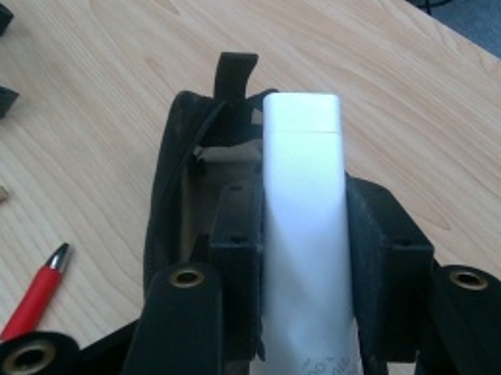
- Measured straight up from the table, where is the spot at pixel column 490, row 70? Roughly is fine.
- about 0 cm
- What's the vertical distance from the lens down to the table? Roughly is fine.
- about 21 cm
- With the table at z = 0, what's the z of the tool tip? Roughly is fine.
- about 12 cm
